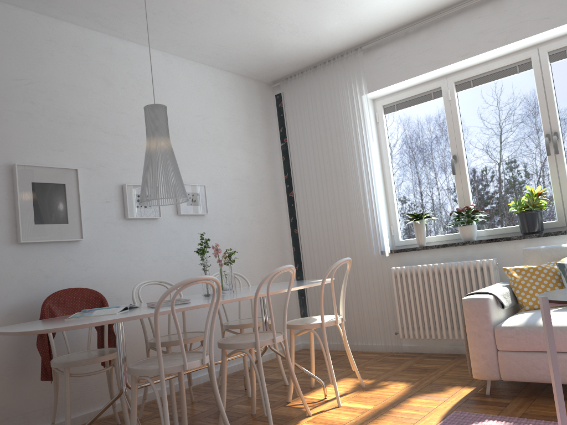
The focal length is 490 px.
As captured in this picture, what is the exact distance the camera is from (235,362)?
450cm

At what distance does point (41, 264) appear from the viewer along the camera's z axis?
3297 millimetres

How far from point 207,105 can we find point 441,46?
2.17 meters

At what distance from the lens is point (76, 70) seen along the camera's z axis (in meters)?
3.69

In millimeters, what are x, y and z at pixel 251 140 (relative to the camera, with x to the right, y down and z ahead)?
(-330, -839, 5093)

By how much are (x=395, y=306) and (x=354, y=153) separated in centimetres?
149

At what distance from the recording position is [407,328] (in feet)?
14.0

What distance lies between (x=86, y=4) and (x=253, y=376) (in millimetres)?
2817

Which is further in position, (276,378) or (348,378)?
(276,378)

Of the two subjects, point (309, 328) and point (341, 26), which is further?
point (341, 26)

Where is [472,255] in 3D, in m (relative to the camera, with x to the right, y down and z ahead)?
(1.57, 0.29, 4.09)

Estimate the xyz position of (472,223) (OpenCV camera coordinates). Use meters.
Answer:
(1.65, 0.02, 4.29)

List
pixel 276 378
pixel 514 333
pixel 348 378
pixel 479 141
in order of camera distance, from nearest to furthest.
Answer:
1. pixel 514 333
2. pixel 348 378
3. pixel 276 378
4. pixel 479 141

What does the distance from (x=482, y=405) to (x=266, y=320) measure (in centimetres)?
147

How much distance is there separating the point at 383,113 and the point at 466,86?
32.2 inches

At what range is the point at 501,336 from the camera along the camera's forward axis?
2.85 meters

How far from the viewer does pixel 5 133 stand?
324cm

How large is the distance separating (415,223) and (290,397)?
1.96m

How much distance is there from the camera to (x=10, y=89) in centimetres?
331

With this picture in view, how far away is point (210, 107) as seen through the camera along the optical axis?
15.4 ft

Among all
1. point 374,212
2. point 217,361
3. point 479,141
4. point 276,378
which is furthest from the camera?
point 374,212

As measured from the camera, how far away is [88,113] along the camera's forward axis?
3716mm

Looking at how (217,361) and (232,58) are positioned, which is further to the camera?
(232,58)
